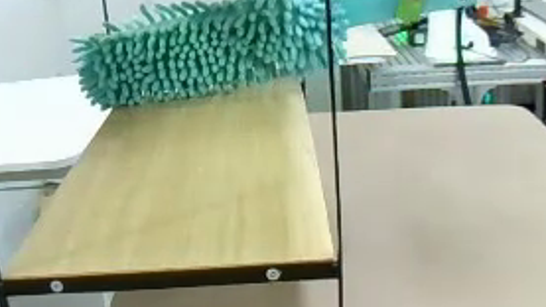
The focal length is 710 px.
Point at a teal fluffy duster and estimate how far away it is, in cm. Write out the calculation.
Pixel: (198, 48)
Edge pixels: (195, 3), (214, 94)
Size in pixels = √((214 - 195)² + (94 - 3)²) = 93 px
Real size ≈ 9.4 cm
Depth = focal length · real size / size in pixels = 710 · 9.4 / 93 = 71.8 cm
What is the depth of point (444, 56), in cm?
193.9
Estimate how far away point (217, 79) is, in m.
0.700
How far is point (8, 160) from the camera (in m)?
1.150
